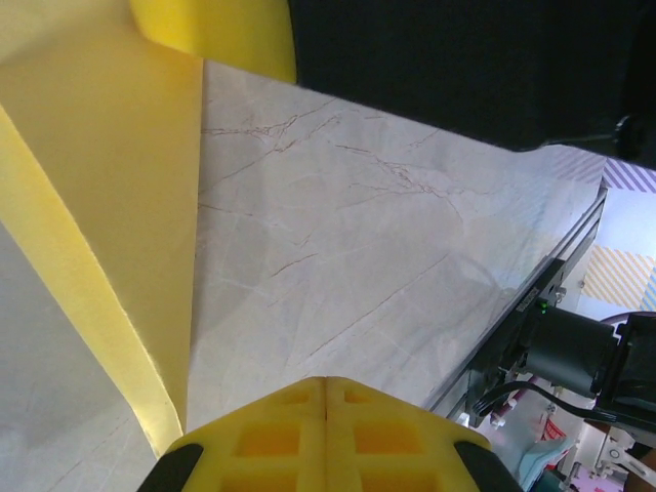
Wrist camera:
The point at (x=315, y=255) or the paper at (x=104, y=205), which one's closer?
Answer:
paper at (x=104, y=205)
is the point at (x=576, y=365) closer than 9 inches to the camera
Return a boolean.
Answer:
False
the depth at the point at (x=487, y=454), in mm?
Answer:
60
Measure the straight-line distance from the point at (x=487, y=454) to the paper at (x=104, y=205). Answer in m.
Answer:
0.078
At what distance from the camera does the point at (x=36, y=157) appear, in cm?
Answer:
6.5
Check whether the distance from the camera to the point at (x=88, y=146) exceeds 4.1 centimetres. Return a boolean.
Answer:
True
